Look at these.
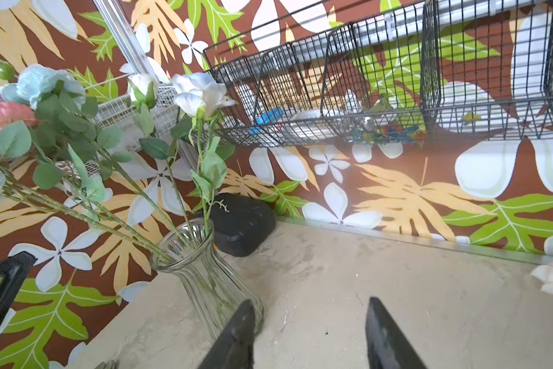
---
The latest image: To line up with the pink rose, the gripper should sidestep left.
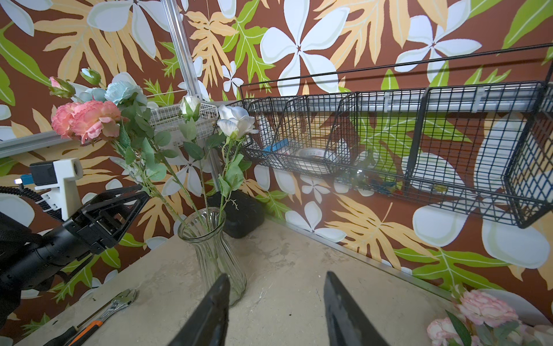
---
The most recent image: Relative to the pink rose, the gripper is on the left.
